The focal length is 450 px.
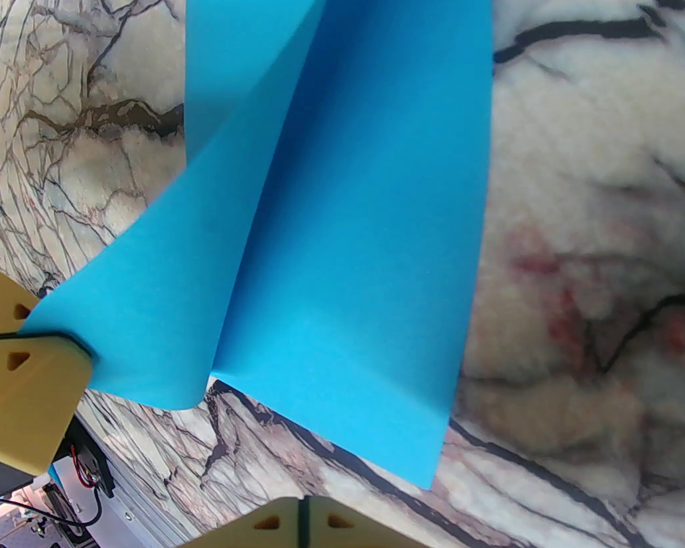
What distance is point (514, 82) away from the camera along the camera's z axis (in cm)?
7.5

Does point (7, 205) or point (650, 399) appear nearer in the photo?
point (650, 399)

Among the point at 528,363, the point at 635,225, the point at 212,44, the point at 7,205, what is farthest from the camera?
the point at 7,205

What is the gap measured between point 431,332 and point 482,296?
1.6 centimetres

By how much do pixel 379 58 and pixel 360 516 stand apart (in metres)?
0.096

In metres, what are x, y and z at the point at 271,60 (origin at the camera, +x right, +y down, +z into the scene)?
(-0.018, -0.057, 0.109)

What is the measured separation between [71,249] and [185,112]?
157mm

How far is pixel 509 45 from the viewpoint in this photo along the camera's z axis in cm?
7.3

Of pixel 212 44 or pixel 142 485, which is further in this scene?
pixel 142 485

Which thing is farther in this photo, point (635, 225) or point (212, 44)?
point (212, 44)

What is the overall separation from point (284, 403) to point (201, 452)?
0.084 metres

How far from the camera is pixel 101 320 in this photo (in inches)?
3.62

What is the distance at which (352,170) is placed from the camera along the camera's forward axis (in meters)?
0.104

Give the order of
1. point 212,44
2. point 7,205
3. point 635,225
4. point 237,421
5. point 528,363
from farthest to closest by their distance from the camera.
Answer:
point 7,205, point 237,421, point 212,44, point 528,363, point 635,225

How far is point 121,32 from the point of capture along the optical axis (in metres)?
0.149

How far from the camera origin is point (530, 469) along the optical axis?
0.094 meters

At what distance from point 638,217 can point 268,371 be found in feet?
0.389

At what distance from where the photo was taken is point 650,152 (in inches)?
2.48

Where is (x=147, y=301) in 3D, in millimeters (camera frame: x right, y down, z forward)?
(-45, 6, 95)

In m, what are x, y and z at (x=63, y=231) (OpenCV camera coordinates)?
(-0.175, -0.029, 0.240)

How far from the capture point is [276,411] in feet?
0.489

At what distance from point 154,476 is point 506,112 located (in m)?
0.291

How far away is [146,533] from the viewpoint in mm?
344
